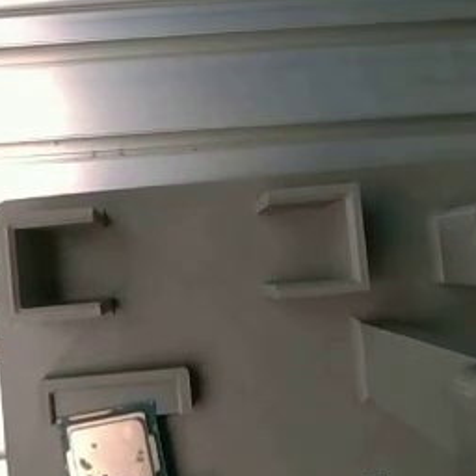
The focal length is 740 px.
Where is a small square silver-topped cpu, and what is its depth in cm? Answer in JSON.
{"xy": [116, 447], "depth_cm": 27.5}
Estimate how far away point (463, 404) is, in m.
0.16
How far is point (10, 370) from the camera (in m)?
0.29
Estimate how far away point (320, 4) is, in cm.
30.3
